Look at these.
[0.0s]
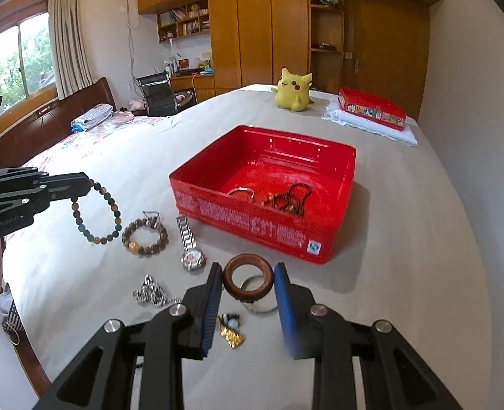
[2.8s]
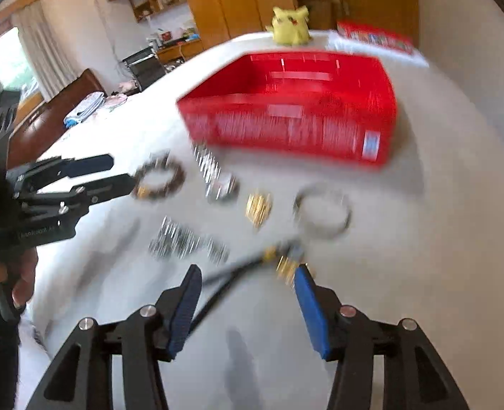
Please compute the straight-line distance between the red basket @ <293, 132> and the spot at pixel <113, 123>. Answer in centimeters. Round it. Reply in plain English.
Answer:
Looks like 50 cm.
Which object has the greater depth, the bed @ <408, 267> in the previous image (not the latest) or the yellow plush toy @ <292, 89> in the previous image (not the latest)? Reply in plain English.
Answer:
It would be the yellow plush toy.
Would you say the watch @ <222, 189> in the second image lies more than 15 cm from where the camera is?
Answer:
Yes.
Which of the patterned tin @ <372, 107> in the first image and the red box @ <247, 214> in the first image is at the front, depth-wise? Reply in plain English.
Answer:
the red box
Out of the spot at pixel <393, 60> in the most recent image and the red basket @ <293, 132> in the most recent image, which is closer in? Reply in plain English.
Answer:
The red basket @ <293, 132> in the most recent image is the nearer one.
